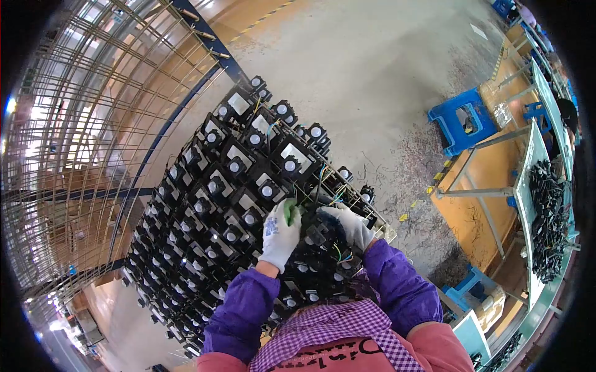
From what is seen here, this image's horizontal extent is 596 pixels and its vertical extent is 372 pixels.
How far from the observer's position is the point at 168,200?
50.8 cm

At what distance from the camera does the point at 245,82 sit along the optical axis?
19.74 inches

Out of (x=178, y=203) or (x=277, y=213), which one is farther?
(x=178, y=203)

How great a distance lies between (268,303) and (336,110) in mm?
1215

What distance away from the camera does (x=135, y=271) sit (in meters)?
0.58

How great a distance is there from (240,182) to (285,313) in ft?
1.28

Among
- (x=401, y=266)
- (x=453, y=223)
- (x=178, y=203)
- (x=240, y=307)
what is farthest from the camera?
(x=453, y=223)

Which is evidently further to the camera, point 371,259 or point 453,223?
point 453,223

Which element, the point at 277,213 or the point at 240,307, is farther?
the point at 277,213

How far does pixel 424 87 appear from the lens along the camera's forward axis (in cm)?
117.6

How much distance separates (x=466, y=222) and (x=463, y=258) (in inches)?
12.99

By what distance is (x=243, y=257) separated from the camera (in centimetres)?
49.3

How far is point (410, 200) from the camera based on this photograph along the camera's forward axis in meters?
1.15

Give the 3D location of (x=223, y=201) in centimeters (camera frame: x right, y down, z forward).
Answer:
(-20.3, 3.5, 50.6)

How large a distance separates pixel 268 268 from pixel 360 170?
39.72 inches

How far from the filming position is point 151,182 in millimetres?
1555

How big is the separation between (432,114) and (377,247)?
50.06 inches

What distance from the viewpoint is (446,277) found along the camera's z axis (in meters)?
1.09

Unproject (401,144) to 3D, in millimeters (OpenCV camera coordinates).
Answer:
(722, -312, 1147)

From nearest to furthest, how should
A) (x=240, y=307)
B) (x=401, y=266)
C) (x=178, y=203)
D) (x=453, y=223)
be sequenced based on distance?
(x=240, y=307)
(x=401, y=266)
(x=178, y=203)
(x=453, y=223)

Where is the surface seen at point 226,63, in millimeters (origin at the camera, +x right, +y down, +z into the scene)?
(-196, -355, 426)

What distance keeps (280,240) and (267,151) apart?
241 mm

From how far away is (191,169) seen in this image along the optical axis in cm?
50.1
